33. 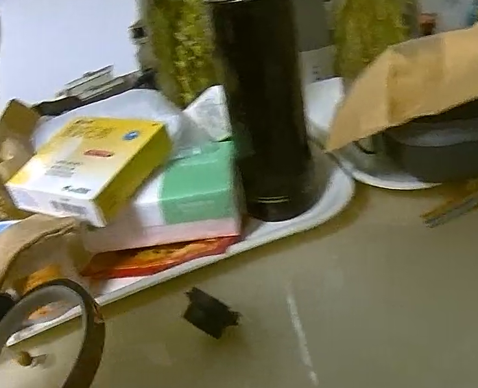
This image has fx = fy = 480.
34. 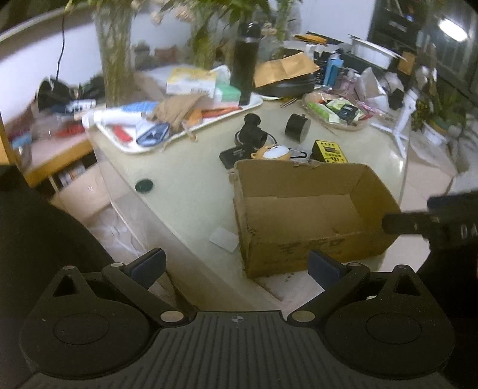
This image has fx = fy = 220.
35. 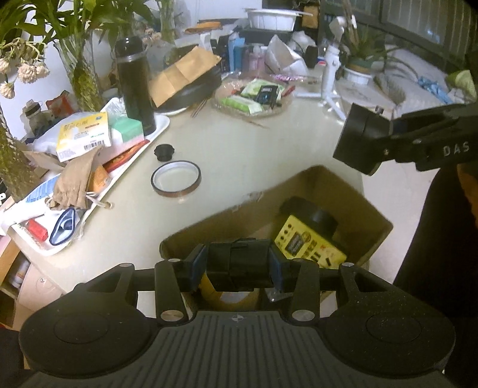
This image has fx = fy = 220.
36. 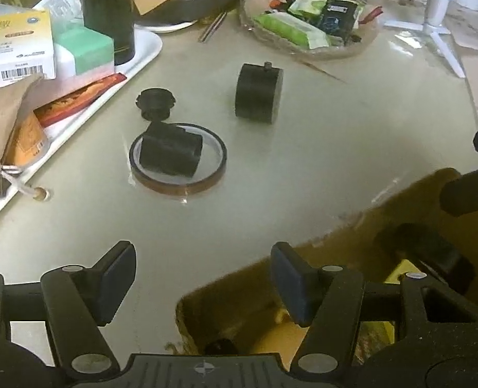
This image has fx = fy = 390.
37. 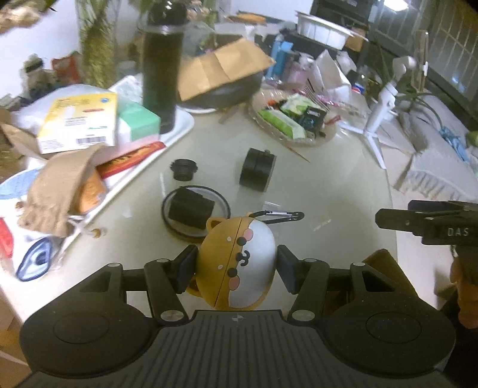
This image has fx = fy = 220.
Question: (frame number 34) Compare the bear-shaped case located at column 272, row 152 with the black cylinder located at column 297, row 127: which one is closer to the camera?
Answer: bear-shaped case

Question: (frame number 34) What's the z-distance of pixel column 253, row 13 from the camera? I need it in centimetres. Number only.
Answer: 56.6

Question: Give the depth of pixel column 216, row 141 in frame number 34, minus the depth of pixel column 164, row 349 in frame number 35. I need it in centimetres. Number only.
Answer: 41.0

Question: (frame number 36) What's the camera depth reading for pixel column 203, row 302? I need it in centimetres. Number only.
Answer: 19.8

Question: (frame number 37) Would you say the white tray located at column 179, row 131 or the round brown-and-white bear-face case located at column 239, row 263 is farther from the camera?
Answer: white tray

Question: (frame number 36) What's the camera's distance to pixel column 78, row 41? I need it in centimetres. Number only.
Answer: 37.1

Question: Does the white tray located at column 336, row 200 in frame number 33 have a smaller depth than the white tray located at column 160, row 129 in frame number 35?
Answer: Yes

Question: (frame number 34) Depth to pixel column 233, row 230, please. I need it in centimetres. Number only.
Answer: 30.7

